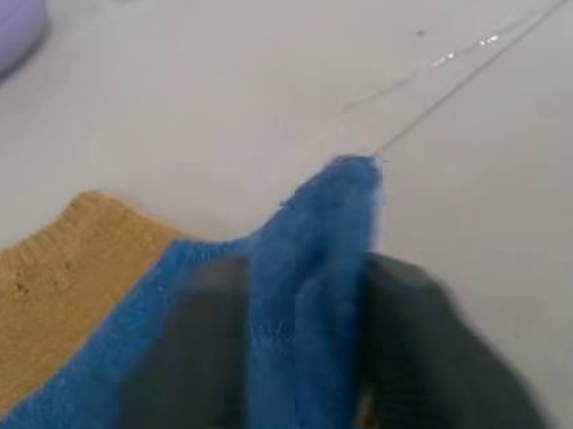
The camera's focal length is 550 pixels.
The camera's distance to the surface at 40,61 comes out to 13.2 in.
The surface at 329,290 lies at roughly 3.5 in from the camera.
In this photo, of the surface at 565,47 and the surface at 550,310, the one closer to the camera is the surface at 550,310.
The range from the camera to the surface at 183,343 is 2.7 in.
